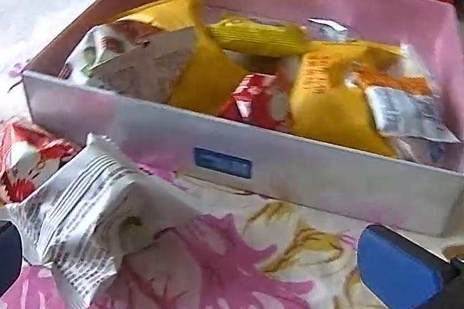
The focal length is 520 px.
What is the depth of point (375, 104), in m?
0.261
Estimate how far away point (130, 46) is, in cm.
28.2
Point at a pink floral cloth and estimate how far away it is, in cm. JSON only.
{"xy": [260, 282], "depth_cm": 23.3}
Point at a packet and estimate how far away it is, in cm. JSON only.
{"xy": [101, 210], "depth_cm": 21.6}
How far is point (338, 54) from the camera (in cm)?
30.8
